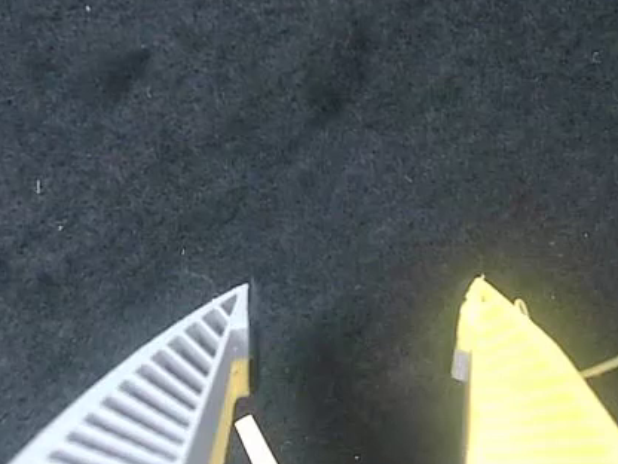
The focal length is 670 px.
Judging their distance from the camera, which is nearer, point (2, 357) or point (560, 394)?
point (560, 394)

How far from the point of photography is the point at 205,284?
0.166 m

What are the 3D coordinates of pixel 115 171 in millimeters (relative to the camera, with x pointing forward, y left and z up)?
(167, 48, 15)

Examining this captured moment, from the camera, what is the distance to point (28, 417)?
0.156 meters

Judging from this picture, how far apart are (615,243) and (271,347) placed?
0.097 m

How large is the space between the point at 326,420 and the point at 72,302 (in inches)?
2.61

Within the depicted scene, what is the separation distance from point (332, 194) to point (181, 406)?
88 millimetres

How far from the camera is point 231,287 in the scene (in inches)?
6.54

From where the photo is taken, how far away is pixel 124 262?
164 mm

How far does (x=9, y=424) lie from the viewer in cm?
15.5

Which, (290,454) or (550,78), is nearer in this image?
(290,454)

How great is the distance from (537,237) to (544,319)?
0.022 m

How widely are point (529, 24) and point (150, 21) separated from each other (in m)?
0.105

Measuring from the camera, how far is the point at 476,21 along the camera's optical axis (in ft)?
0.616

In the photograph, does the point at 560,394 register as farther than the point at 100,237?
No

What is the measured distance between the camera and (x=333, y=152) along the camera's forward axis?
0.576 ft

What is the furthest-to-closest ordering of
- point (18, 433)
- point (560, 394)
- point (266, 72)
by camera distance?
point (266, 72) > point (18, 433) > point (560, 394)

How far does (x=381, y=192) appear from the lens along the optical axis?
176 millimetres

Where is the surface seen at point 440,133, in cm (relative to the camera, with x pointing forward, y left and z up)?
(18.1, -3.5, 2.7)

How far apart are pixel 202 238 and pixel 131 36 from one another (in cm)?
5.6

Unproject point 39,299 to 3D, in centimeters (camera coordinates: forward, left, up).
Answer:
(16.1, 6.3, -1.6)

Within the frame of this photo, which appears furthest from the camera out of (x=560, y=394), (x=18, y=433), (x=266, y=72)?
(x=266, y=72)

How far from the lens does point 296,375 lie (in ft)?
0.542
